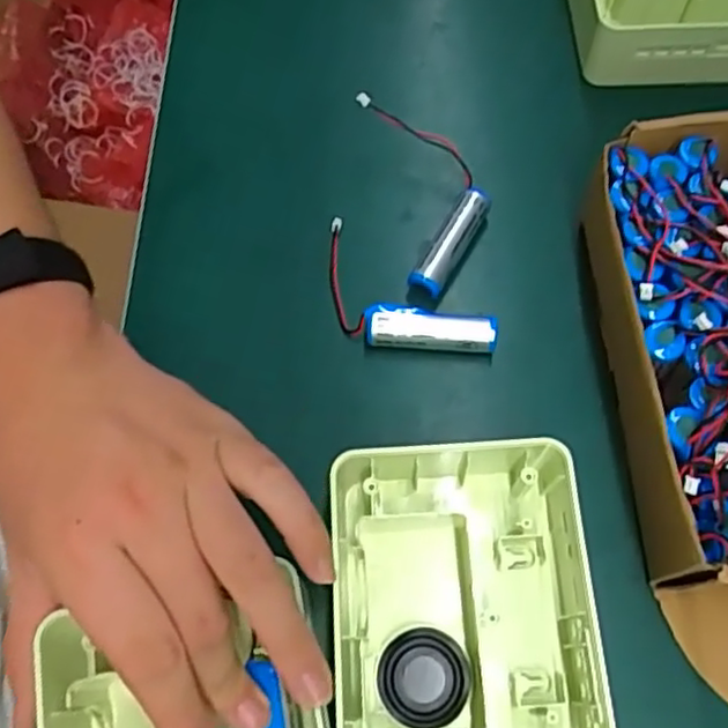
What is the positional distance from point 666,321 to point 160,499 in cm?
21.9

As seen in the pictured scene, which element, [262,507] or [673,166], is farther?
[673,166]

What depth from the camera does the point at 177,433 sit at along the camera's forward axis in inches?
11.72

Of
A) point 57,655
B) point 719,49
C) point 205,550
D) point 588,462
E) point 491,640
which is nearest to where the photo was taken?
point 205,550

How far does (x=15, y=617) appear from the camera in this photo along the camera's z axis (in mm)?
309

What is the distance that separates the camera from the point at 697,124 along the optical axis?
0.36 meters

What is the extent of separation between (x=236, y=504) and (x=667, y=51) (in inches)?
14.05

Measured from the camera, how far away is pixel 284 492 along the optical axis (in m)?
0.29

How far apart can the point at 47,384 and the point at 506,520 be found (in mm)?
214

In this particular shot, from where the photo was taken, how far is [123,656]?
26.9 centimetres

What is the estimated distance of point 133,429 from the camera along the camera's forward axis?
0.30m

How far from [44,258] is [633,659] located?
12.29 inches

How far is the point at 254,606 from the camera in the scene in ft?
0.93

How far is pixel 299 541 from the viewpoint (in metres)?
0.29

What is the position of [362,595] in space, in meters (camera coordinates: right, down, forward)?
(0.000, 0.104, 0.346)

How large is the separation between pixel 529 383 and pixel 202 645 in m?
0.20

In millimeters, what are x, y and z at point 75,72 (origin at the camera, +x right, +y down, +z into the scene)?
(-385, -391, 1009)

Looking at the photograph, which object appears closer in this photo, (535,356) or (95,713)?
(95,713)

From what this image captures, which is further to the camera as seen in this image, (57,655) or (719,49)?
(719,49)

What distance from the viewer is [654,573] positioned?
1.104 feet

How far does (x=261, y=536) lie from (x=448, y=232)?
0.19 m

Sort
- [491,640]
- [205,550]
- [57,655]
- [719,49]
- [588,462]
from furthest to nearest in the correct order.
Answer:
[719,49] → [588,462] → [491,640] → [57,655] → [205,550]

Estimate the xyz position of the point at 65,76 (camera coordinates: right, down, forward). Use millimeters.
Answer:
(-391, -378, 990)
